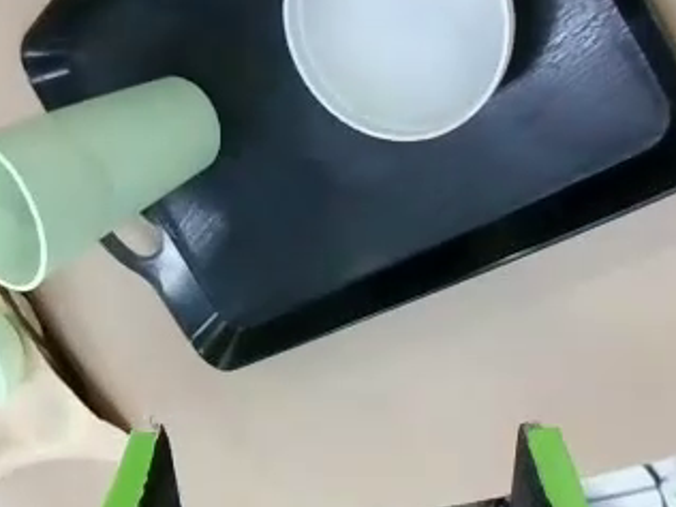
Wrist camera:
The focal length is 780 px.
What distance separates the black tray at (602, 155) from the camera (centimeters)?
Approximately 37.2 cm.

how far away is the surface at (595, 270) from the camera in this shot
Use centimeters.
Approximately 40.5 cm.

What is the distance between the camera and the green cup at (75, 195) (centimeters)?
Approximately 37.9 cm.

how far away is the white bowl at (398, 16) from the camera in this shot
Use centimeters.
Approximately 38.0 cm.

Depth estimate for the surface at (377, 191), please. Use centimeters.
Approximately 45.0 cm.

